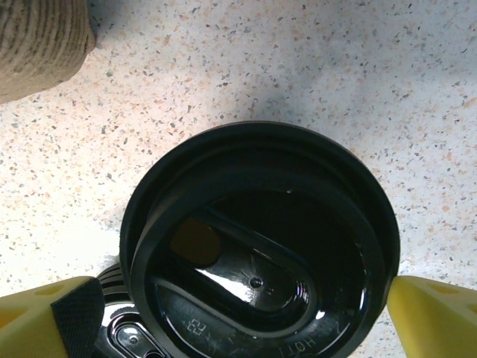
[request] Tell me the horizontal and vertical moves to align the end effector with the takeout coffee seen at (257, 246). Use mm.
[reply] 4 millimetres to the right, 21 millimetres up
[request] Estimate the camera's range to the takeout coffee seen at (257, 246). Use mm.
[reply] 80 millimetres
